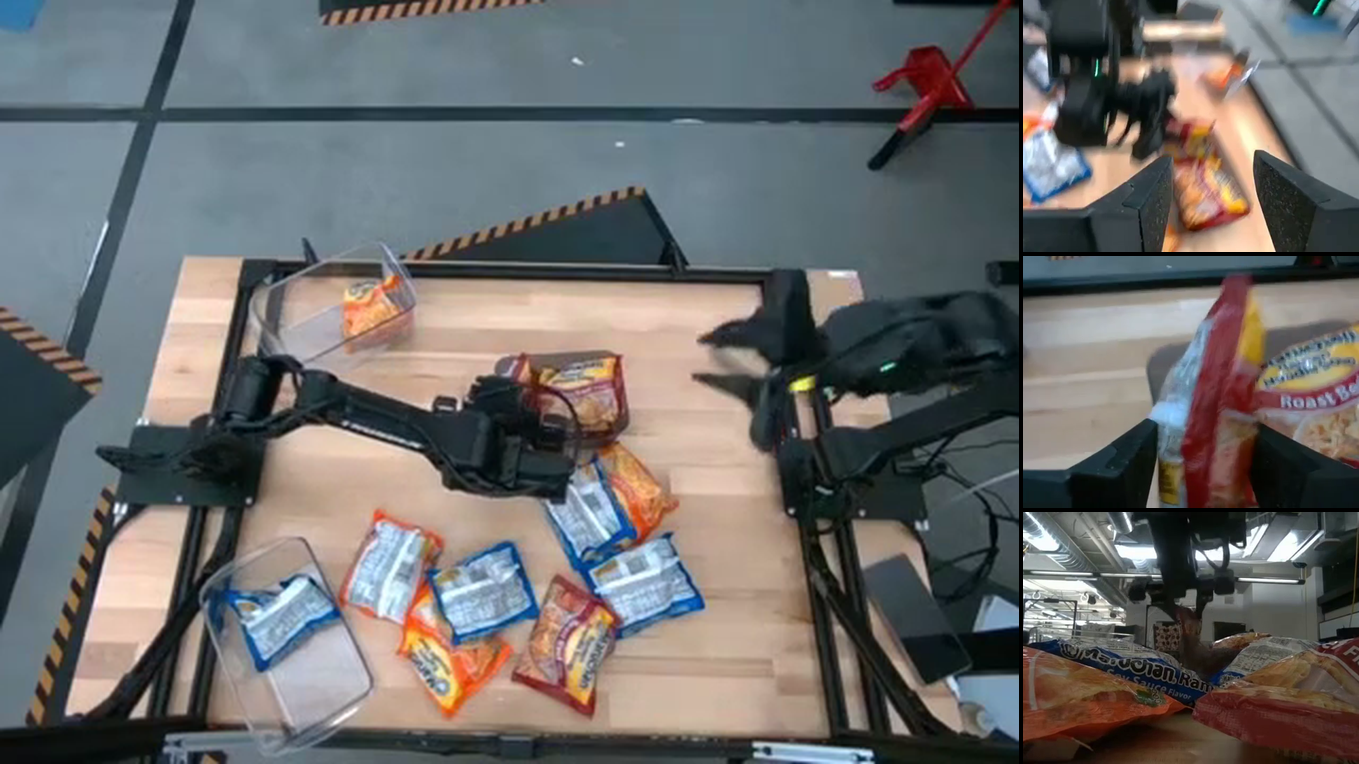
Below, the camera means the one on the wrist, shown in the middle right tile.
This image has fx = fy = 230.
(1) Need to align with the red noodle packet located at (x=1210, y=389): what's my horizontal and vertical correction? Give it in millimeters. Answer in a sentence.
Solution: The sideways and vertical offset from the gripper's axis to the red noodle packet located at (x=1210, y=389) is 3 mm to the right and 24 mm up.
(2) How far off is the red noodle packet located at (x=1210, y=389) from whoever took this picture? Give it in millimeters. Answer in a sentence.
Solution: The camera sees the red noodle packet located at (x=1210, y=389) at a depth of 85 mm.
